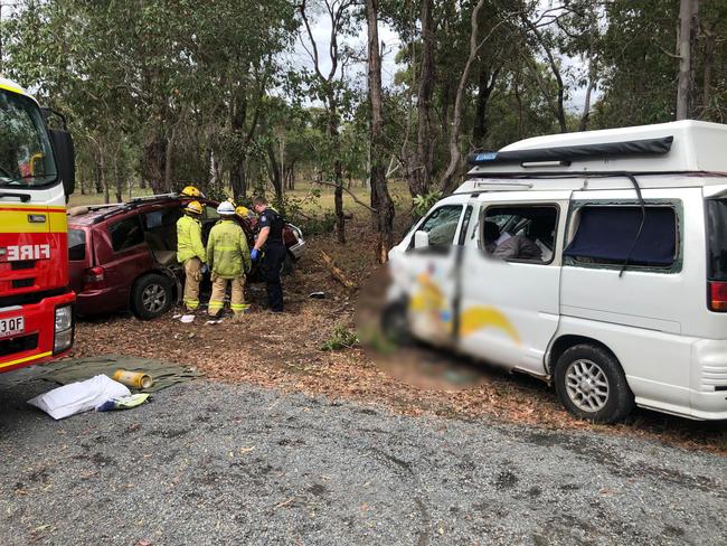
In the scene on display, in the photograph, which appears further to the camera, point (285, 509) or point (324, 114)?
point (324, 114)

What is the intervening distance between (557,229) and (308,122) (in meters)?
9.90

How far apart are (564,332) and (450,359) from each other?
2.73m

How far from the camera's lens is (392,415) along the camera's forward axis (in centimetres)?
505

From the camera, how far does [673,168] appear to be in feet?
14.5

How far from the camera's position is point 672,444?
4.54 m

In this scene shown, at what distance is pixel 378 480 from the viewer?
3893 mm

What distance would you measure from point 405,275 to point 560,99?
671 inches

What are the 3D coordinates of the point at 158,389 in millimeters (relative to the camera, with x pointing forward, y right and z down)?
(5695, -1994, 1136)

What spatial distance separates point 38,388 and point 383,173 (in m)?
7.45

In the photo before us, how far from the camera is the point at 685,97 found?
327 inches

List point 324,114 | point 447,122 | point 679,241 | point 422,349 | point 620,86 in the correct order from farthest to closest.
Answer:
point 447,122 > point 620,86 > point 324,114 > point 679,241 > point 422,349

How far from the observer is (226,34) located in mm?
11477

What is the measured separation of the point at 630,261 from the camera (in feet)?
14.0

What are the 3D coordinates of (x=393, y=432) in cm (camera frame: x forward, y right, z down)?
(468, 24, 127)

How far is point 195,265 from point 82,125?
6.42 m

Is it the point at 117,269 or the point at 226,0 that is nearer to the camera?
the point at 117,269

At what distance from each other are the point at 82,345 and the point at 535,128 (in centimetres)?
2106

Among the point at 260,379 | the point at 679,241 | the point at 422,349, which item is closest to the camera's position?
the point at 422,349

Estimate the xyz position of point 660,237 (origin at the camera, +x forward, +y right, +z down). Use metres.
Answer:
(4.18, 2.12, -0.25)

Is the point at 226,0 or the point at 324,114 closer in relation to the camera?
the point at 226,0

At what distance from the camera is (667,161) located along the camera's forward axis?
14.6 feet

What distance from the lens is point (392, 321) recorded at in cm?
229
